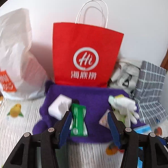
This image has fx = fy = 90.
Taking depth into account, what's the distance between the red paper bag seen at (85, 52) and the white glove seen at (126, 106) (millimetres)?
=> The real-world distance between the red paper bag seen at (85, 52) and the white glove seen at (126, 106) is approximately 220 millimetres.
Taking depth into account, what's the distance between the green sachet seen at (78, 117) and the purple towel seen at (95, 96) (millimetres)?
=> The real-world distance between the green sachet seen at (78, 117) and the purple towel seen at (95, 96) is approximately 127 millimetres.
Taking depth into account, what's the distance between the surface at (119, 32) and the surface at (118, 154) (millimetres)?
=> The real-world distance between the surface at (119, 32) and the surface at (118, 154) is approximately 399 millimetres.
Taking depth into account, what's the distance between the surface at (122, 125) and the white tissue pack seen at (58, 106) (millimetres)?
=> The real-world distance between the surface at (122, 125) and the white tissue pack seen at (58, 106) is approximately 217 millimetres.
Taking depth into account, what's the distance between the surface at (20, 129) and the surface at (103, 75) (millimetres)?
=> The real-world distance between the surface at (20, 129) and the surface at (103, 75) is approximately 372 millimetres.
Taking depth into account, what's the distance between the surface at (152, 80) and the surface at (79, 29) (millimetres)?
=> The real-world distance between the surface at (152, 80) and the surface at (79, 29) is approximately 367 millimetres.
